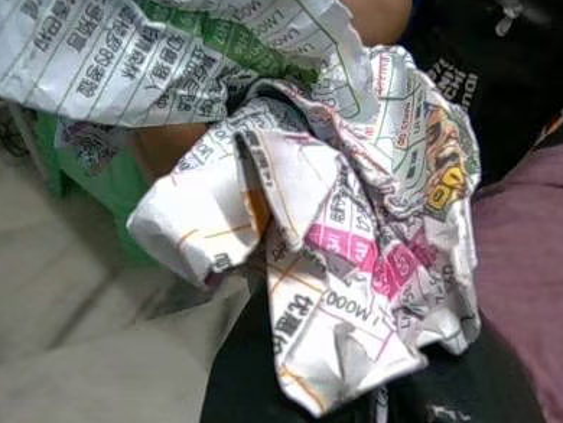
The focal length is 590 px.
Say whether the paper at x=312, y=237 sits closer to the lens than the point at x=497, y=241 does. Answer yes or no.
yes

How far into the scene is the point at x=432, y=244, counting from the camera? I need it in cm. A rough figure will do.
That's 7cm.

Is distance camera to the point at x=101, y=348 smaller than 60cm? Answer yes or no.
no

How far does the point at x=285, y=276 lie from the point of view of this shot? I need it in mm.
Depth: 65mm.

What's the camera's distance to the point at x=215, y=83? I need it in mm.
Approximately 79mm.

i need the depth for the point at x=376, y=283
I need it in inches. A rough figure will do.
It's about 3in away.

